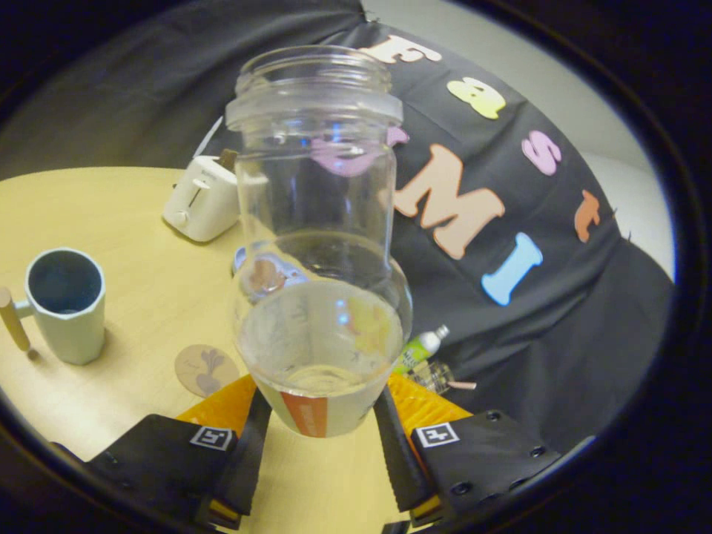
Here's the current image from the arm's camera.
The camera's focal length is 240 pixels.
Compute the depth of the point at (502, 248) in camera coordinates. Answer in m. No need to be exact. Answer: Roughly 0.80 metres.
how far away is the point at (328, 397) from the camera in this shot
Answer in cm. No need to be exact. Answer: Roughly 8 centimetres.
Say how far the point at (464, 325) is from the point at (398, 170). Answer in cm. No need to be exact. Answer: Roughly 70 centimetres.
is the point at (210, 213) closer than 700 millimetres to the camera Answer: Yes.
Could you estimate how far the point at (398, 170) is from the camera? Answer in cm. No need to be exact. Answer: Roughly 78 centimetres.
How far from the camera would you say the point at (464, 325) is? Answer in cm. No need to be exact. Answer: Roughly 87 centimetres.
